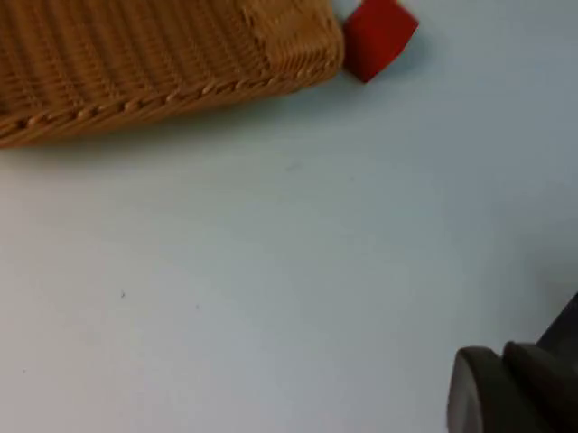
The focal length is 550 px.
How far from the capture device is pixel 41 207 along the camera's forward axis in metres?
0.34

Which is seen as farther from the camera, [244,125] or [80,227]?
[244,125]

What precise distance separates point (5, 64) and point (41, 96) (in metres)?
0.03

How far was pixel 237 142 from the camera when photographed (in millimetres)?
414

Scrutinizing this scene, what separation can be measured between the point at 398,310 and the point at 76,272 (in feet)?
0.75

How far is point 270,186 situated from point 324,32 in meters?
0.12

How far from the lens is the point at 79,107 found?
1.078 feet

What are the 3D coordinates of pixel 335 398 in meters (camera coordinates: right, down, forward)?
(0.029, 0.117, 0.377)

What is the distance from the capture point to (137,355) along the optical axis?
1.096 ft

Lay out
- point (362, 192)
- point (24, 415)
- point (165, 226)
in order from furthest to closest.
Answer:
1. point (362, 192)
2. point (165, 226)
3. point (24, 415)

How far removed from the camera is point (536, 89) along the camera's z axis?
0.59 metres

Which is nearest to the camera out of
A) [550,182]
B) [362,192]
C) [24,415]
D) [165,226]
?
[24,415]

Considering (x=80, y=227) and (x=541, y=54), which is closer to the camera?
(x=80, y=227)

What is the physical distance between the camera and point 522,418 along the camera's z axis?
85mm

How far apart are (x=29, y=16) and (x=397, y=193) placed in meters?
0.30

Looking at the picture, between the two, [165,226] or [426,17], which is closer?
[165,226]

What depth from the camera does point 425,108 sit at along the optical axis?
1.667ft

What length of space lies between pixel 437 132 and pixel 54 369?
36.6 centimetres

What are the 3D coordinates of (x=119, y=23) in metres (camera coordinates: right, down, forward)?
(-0.125, -0.147, 0.404)

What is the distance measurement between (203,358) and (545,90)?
462mm

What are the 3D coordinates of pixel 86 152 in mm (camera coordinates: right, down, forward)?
(-134, -48, 363)

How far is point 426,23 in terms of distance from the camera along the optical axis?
550 millimetres

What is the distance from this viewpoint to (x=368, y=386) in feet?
1.28
